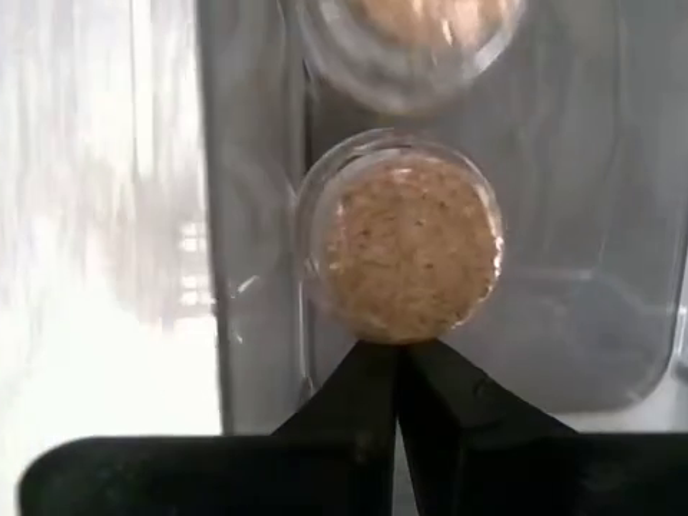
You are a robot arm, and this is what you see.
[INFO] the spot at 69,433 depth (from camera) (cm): 14.8
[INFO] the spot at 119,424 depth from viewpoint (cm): 14.9
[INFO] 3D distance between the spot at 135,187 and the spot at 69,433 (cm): 8.2
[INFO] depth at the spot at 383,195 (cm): 8.5
